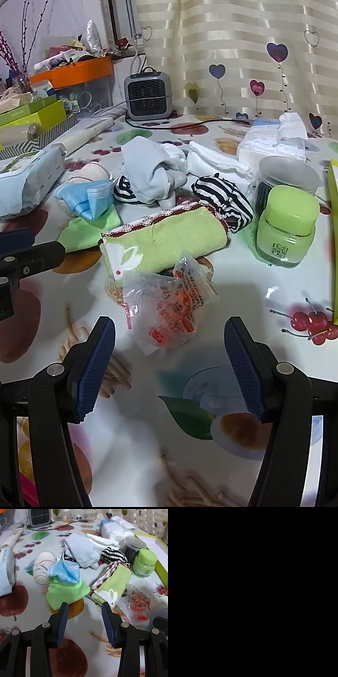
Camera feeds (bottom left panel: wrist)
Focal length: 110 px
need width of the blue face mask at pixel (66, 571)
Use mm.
54mm, roughly.

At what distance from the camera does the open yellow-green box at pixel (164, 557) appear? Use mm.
Depth: 328mm.

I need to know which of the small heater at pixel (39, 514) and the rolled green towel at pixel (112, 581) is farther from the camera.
It's the small heater.

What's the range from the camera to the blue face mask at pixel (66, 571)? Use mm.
Approximately 180mm.

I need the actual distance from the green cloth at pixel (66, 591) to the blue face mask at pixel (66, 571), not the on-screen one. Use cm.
Somewhere around 4.1cm.

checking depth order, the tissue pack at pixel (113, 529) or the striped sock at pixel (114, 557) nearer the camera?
Should be the striped sock.

